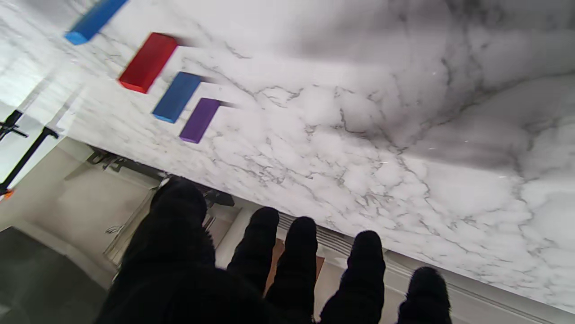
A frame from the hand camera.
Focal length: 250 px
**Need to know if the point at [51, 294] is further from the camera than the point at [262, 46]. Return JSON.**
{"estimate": true}

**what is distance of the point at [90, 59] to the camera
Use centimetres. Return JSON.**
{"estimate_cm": 25.0}

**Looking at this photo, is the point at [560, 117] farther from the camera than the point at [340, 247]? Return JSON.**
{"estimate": false}

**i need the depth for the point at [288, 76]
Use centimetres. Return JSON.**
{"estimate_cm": 15.7}

